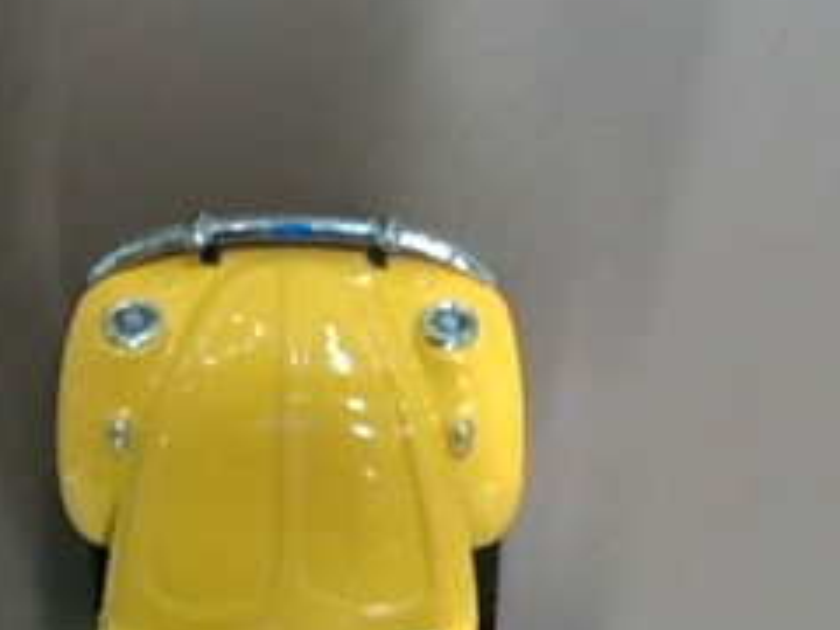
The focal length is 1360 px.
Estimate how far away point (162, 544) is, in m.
0.123
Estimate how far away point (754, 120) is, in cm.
15.5
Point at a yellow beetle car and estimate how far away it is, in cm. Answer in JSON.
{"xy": [292, 386], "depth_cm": 12.5}
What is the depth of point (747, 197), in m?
0.156
